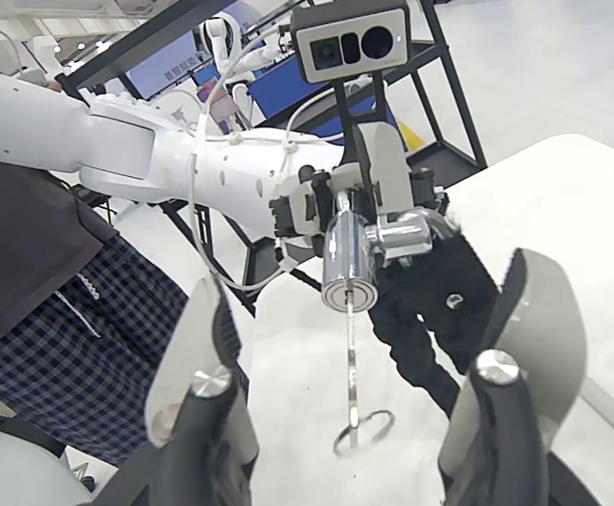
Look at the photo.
Q1. Quick check: how far is the point at (515, 132) from the point at (395, 464)?
a: 201.2 centimetres
b: 283.3 centimetres
A1. a: 201.2 centimetres

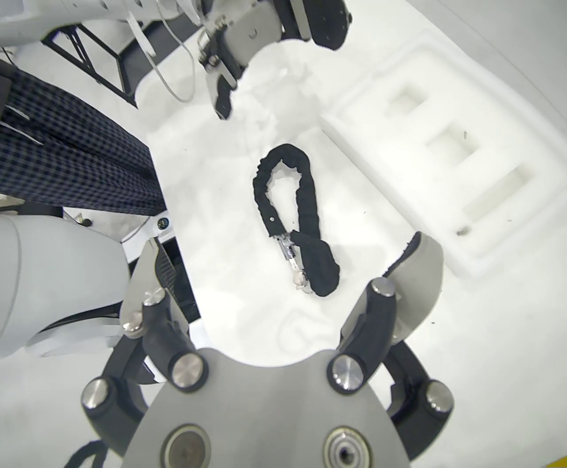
Q2. Quick check: how far is the point at (200, 250) from the point at (418, 206)?
a: 37.0 centimetres
b: 73.6 centimetres
A2. a: 37.0 centimetres

